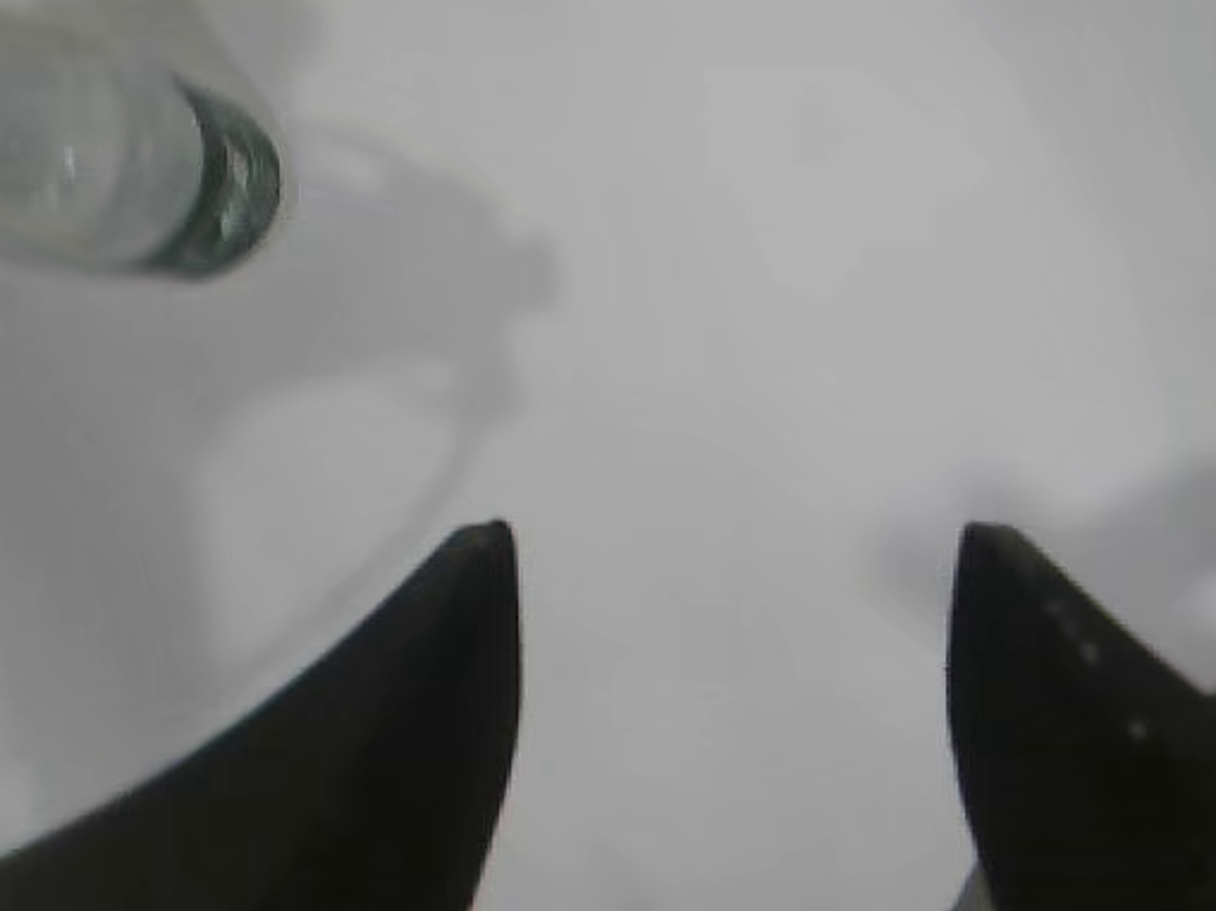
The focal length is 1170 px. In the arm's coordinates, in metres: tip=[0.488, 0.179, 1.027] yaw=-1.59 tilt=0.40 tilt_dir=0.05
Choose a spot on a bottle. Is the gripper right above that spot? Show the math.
Bottle: at (111, 175)
Where the gripper would land: (740, 428)
Error right in the image ≈ -0.142 m
Error up in the image ≈ 0.064 m
Image right, in the arm's axes = (cos(yaw), sin(yaw)) = (cos(-1.59), sin(-1.59)) = (-0.019, -1.000)
Image up, in the arm's axes = (-sin(yaw), cos(yaw)) = (1.000, -0.019)
Move = error right · image right + error up · image up = -0.142 · (-0.019, -1.000) + 0.064 · (1.000, -0.019) = (0.067, 0.141) m
Target = tip + move = (0.488, 0.179) + (0.067, 0.141) = (0.555, 0.320) m
Distance to move = √(0.067² + 0.141²) = 0.156 m
Lined up (within 0.02 m)? 0.156 ≥ 0.02, so no
